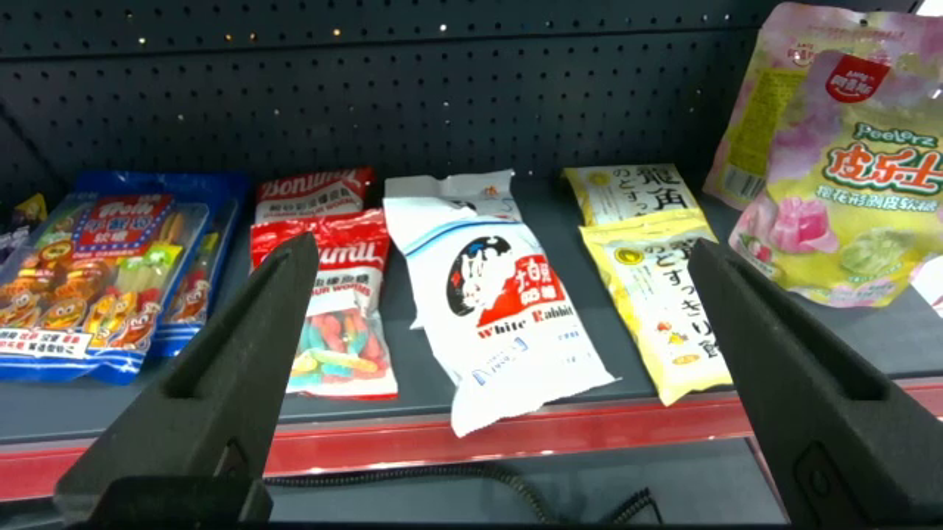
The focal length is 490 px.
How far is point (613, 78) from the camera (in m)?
0.471
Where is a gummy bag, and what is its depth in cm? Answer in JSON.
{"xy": [840, 228], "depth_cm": 39.3}
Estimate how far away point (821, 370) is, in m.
0.083
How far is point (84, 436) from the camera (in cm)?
34.4
